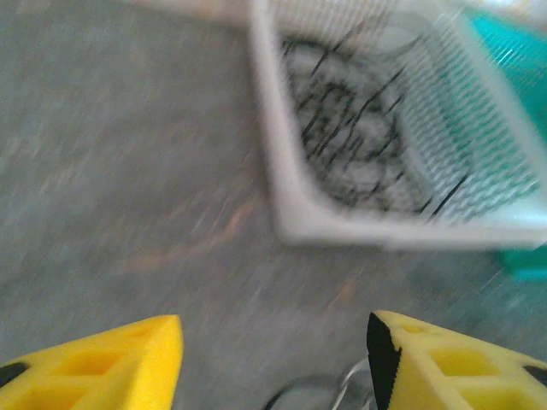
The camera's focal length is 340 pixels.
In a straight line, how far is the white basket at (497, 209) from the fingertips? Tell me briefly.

About 31 cm.

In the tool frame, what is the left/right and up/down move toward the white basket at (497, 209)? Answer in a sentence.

You'd move 21 cm to the right and 7 cm down.

